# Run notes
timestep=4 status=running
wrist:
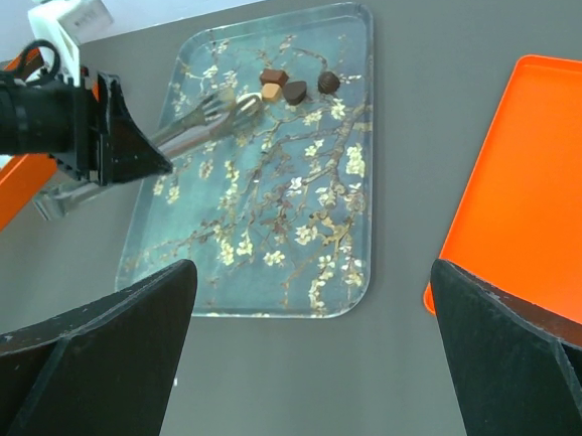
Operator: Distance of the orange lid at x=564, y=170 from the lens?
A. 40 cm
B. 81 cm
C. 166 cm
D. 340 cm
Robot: A.
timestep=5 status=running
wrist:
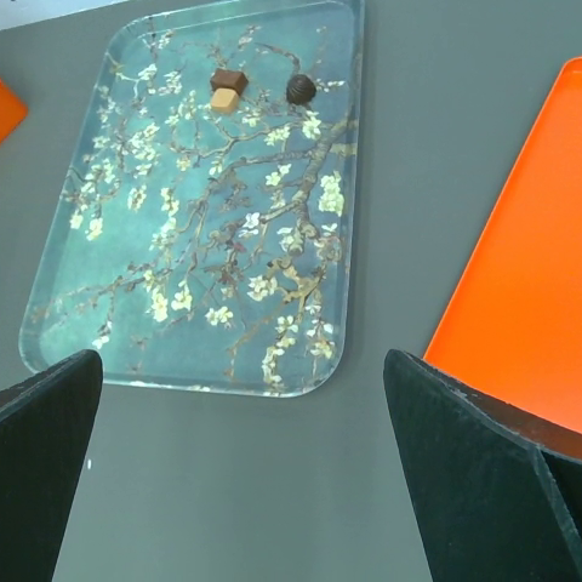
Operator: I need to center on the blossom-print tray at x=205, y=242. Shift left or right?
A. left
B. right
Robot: A.
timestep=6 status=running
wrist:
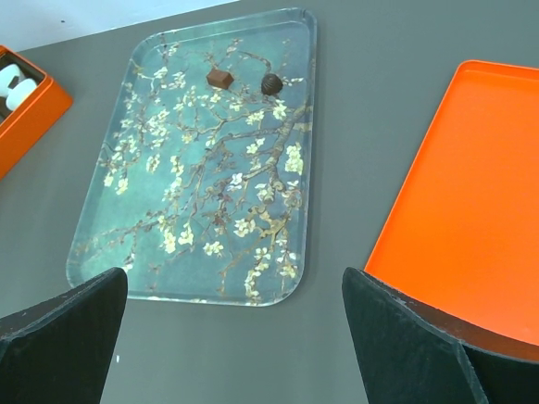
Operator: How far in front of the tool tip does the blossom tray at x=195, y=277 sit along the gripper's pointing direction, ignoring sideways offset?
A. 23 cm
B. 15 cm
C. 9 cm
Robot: B.
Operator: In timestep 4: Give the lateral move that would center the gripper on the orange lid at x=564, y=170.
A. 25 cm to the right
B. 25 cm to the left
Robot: A.
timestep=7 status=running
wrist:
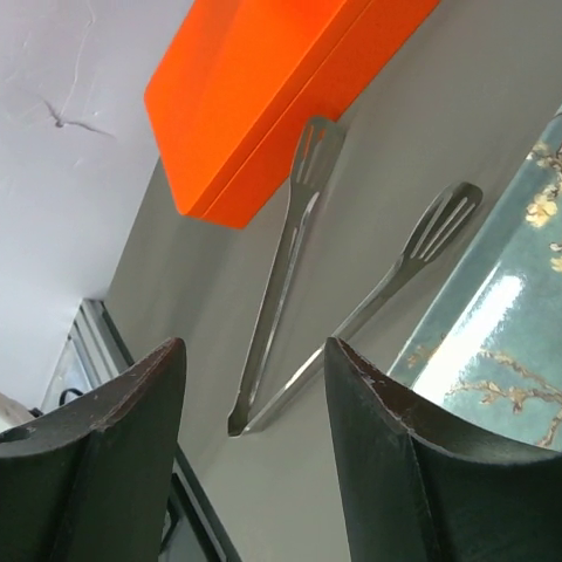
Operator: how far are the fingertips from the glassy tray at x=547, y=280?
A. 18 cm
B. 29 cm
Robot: A.
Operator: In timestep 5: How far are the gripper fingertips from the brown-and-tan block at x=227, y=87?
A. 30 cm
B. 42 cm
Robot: B.
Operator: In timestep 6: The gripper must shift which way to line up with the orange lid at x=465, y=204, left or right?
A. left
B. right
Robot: B.
